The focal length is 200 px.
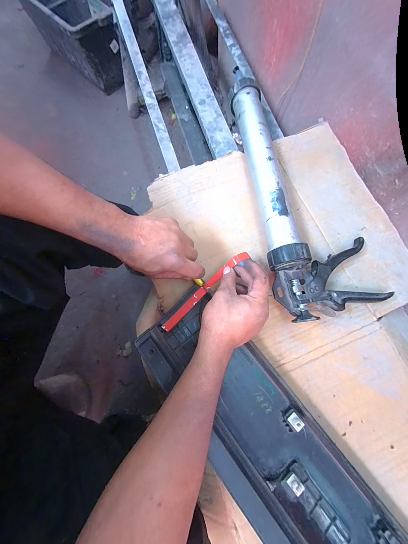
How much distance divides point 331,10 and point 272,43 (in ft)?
0.666

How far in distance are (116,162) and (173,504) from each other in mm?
1025

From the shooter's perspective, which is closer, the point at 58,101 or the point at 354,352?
the point at 354,352

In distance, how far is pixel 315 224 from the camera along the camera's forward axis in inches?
15.05

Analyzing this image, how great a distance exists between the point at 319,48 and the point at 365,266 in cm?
47.2

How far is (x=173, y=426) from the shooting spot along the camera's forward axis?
0.646 ft

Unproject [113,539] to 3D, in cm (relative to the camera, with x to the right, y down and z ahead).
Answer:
(-6.8, 20.1, 15.0)

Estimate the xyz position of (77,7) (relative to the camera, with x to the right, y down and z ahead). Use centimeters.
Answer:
(-65.2, -136.4, 102.9)

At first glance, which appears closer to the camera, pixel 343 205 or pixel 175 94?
pixel 343 205

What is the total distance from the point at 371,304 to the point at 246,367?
0.242 metres

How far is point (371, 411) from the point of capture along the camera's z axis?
0.297m

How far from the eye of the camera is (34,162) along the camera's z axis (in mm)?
203

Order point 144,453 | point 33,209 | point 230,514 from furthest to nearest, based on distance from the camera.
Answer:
point 230,514 > point 33,209 > point 144,453

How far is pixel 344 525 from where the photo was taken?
25.5cm

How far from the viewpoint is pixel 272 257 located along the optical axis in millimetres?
318

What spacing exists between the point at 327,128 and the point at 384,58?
11.8 centimetres

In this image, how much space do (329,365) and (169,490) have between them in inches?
10.74

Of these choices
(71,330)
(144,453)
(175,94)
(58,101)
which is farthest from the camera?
(58,101)

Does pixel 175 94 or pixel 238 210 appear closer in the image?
pixel 238 210

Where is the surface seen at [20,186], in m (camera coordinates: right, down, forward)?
(-0.182, -0.085, 0.198)

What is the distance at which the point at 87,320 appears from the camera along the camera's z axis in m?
0.672

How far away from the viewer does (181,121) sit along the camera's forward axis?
737 mm

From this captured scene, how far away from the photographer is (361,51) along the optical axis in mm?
361
